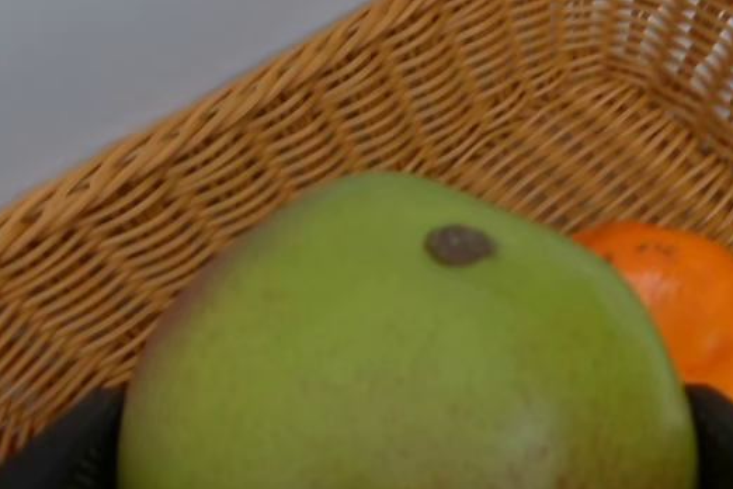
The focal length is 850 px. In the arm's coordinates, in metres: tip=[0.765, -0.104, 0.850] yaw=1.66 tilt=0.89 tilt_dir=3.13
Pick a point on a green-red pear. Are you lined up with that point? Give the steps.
Green-red pear: pixel (406, 385)
Where the gripper would land if it went straight down: (404, 414)
Gap right in the image ≈ -0.006 m
Gap up in the image ≈ -0.008 m (measured parallel to the ground, though from here the point appears above the landing spot)
Image right, in the arm's axes = (cos(yaw), sin(yaw)) = (cos(1.66), sin(1.66)) = (-0.089, 0.996)
Image up, in the arm's axes = (-sin(yaw), cos(yaw)) = (-0.996, -0.089)
Move = gap right * image right + gap up * image up = -0.006 * (-0.089, 0.996) + (-0.008) * (-0.996, -0.089) = (0.009, -0.005) m
Goal = tip + move = (0.765, -0.104) + (0.009, -0.005) = (0.774, -0.109) m
Distance to move = sqrt(0.009^2 + (-0.005)^2) = 0.010 m
Lined up (within 0.02 m)? 0.010 < 0.02, so yes
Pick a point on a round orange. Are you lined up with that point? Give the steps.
Round orange: pixel (701, 307)
Where the gripper would land if it went straight down: (404, 414)
Gap right in the image ≈ 0.079 m
Gap up in the image ≈ 0.039 m
Image right, in the arm's axes = (cos(yaw), sin(yaw)) = (cos(1.66), sin(1.66)) = (-0.089, 0.996)
Image up, in the arm's axes = (-sin(yaw), cos(yaw)) = (-0.996, -0.089)
Move = gap right * image right + gap up * image up = 0.079 * (-0.089, 0.996) + 0.039 * (-0.996, -0.089) = (-0.046, 0.075) m
Goal = tip + move = (0.765, -0.104) + (-0.046, 0.075) = (0.719, -0.029) m
Distance to move = sqrt((-0.046)^2 + 0.075^2) = 0.088 m
Lined up (within 0.02 m)? 0.088 >= 0.02, so no
